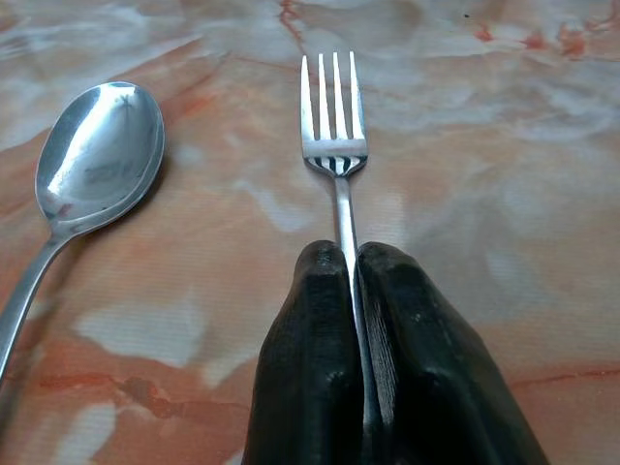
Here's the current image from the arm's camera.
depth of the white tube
Can't see any white tube
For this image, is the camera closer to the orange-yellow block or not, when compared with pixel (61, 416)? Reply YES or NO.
Not in frame
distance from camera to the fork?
~14.3 cm
